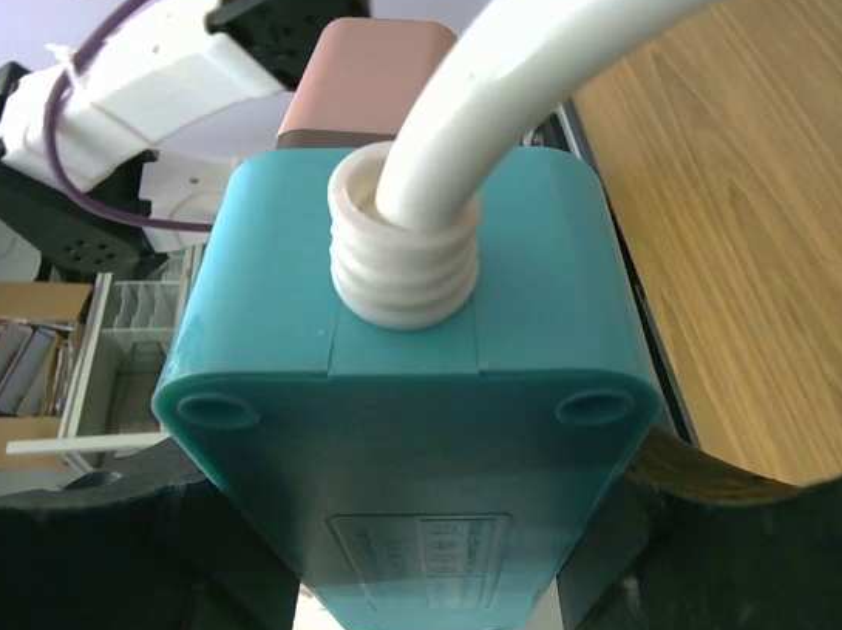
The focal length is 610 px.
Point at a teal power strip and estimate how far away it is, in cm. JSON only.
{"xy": [425, 471], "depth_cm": 7.2}
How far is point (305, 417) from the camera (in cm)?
6.1
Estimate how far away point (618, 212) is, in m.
0.450
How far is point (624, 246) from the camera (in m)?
0.446
